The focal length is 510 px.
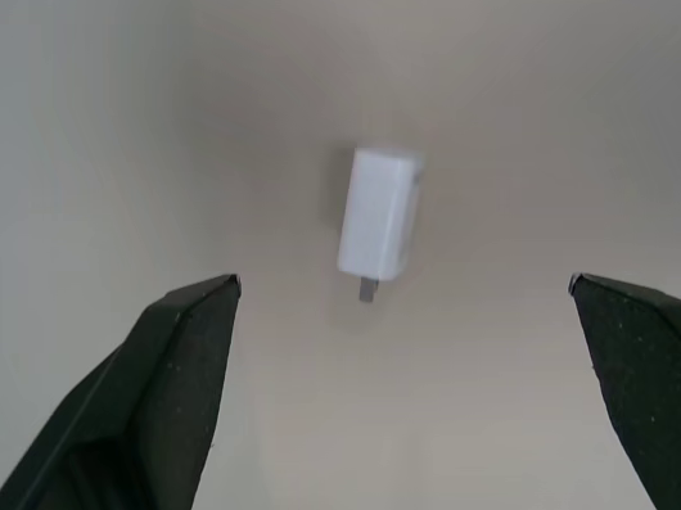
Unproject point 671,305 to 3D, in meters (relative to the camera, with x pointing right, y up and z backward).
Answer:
(0.051, -0.008, -0.075)

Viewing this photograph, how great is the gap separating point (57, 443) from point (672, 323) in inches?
3.27

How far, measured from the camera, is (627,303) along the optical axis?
8.2cm

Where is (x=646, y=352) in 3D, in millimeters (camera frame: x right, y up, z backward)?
(47, -15, -76)

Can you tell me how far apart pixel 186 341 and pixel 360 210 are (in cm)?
12.9

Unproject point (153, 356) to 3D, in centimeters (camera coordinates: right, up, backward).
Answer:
(-2.4, -1.3, -6.7)

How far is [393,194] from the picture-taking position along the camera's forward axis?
19.0 cm

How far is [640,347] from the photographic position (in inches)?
3.07

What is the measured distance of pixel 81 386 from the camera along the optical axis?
0.07m

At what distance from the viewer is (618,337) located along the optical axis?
0.09 metres

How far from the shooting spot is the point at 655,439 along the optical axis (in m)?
0.07

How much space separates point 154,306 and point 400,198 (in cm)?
12.7

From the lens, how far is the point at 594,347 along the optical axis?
0.307 ft

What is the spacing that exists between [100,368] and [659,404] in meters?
0.08

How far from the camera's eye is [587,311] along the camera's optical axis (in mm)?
96

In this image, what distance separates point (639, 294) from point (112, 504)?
0.08m

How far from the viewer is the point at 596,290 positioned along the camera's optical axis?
9.2cm
